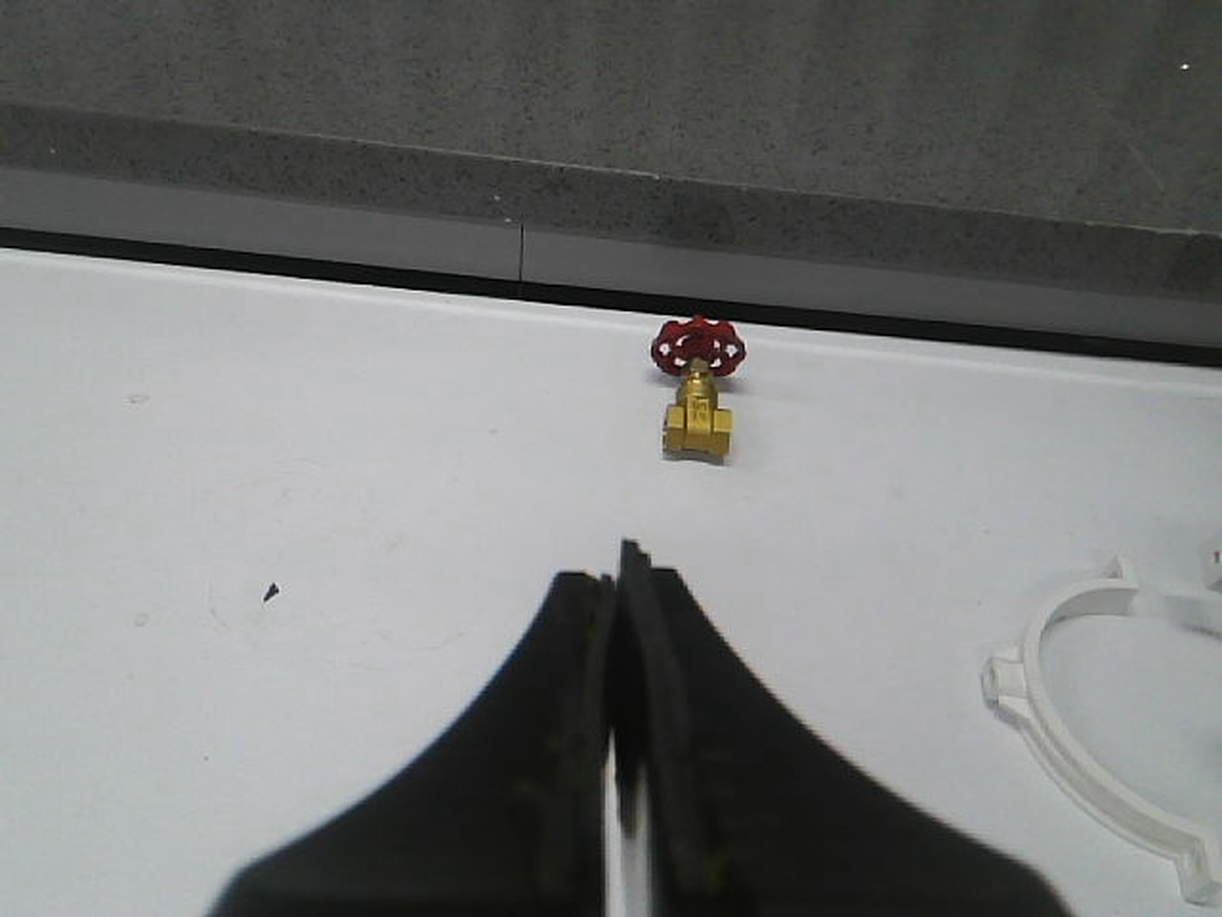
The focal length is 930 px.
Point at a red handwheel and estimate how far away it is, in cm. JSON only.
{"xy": [697, 339], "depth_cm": 50.5}
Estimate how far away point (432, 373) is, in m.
0.521
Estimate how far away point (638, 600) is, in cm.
10.9
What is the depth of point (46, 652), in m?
0.377
